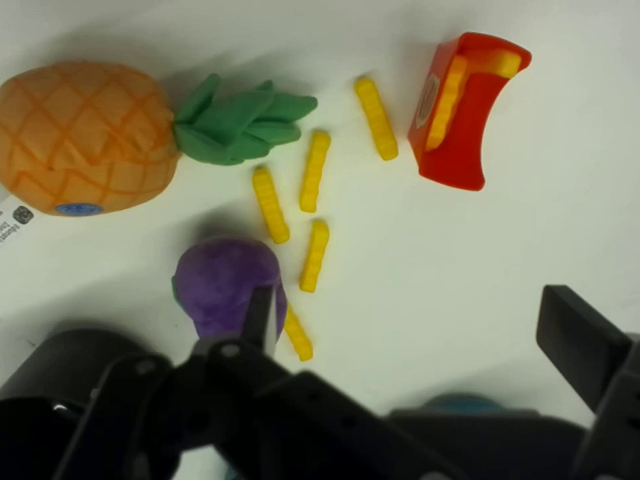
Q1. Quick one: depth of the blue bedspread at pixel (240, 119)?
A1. Not in this picture.

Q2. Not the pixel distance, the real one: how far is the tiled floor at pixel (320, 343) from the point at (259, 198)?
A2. Not visible.

Q3. Compute the depth of the point at (396, 242) in camera coordinates.
A3. About 13.9in.

Q4. Depth to the red carton at pixel (467, 156), please.
A4. About 10.7in.

Q5. Along the viewing direction, how far away is the point at (44, 321)?
A5. About 14.2in.

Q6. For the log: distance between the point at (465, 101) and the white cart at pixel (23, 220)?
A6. Not in the image.

Q7. Need depth of the purple toy at pixel (227, 273) from the camera.
A7. About 11.7in.

